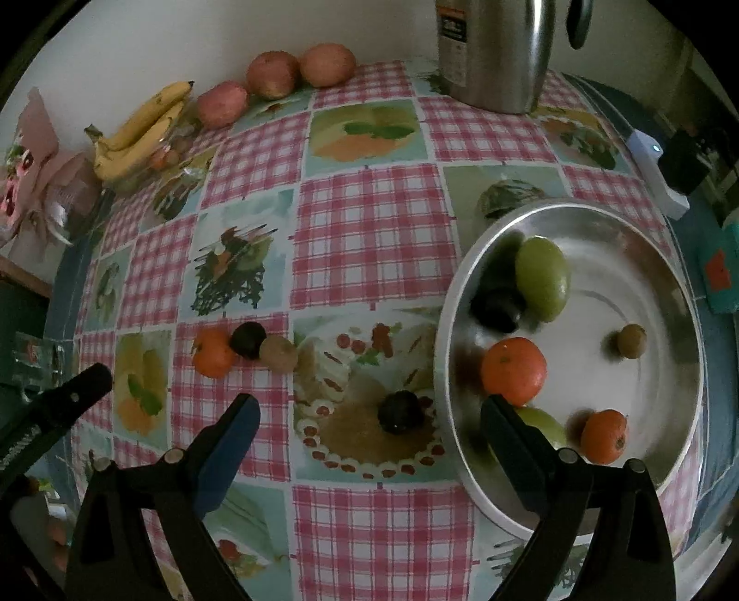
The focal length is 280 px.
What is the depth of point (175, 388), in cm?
20.3
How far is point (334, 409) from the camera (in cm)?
17.8
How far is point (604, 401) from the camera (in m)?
0.142
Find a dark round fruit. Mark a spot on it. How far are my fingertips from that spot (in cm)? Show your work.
Where the fingertips would meet: pixel (370, 395), depth ≈ 12.9 cm
Dark round fruit: pixel (400, 412), depth ≈ 15.3 cm
Ahead = object depth - fingertip depth = 15.3 - 12.9 = 2.4 cm
Right of the fingertips ≈ 1.7 cm
Down from the fingertips ≈ 1.7 cm
Straight-line distance = √(ahead² + right² + down²) = √(2.4² + 1.7² + 1.7²) = 3.4 cm
